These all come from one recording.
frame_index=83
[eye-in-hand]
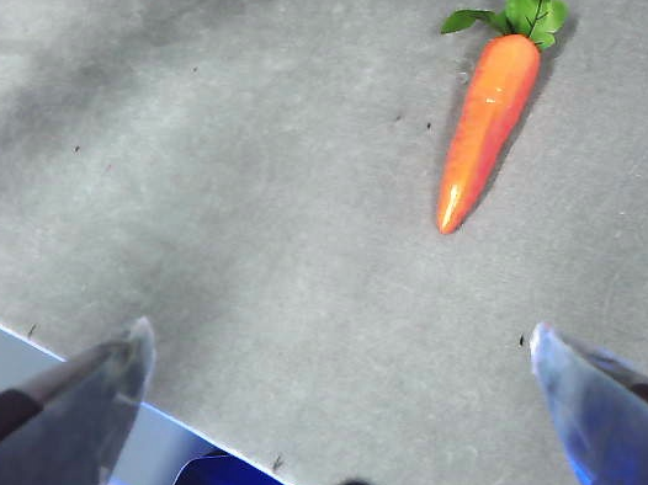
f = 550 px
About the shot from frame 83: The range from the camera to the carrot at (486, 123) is 0.35 meters.
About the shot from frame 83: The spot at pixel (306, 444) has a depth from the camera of 0.34 meters.
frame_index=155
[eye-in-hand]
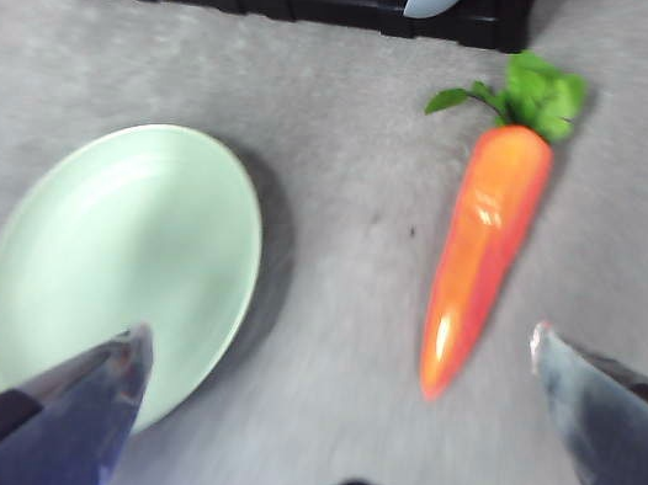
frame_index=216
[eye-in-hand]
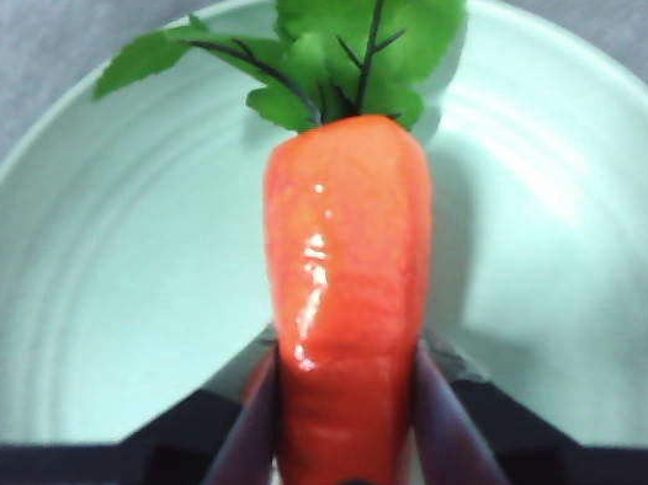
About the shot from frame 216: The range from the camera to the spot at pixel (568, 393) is 0.13 meters.
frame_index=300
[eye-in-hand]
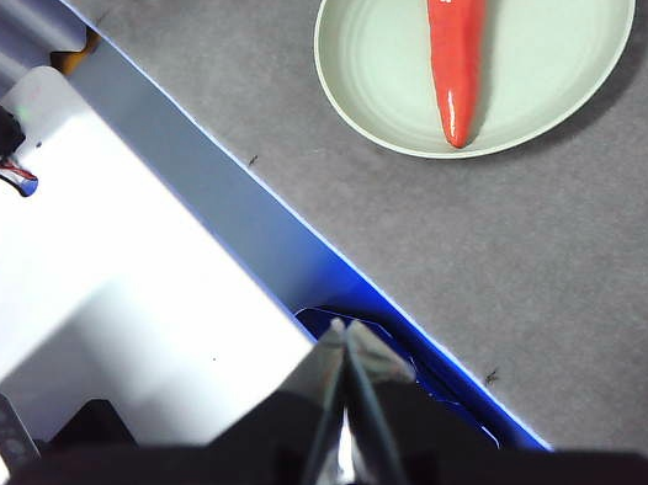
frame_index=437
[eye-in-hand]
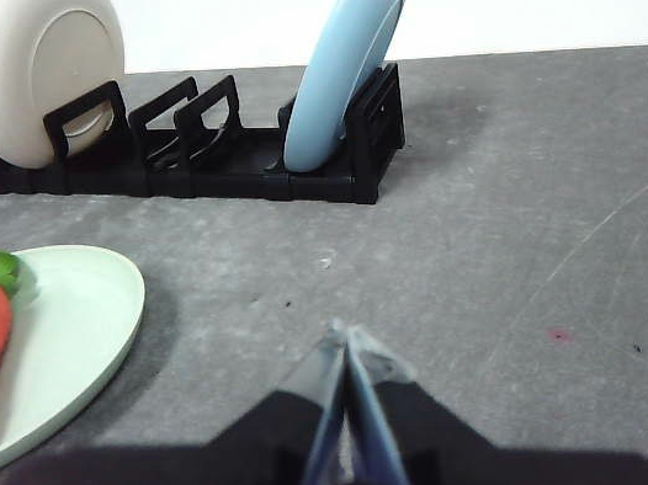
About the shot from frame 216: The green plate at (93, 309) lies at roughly 0.17 meters from the camera.
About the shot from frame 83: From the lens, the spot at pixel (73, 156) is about 0.48 meters away.
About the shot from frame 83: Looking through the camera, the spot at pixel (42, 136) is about 0.50 meters away.
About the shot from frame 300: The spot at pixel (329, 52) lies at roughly 0.39 meters from the camera.
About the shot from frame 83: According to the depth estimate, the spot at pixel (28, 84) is 0.53 meters from the camera.
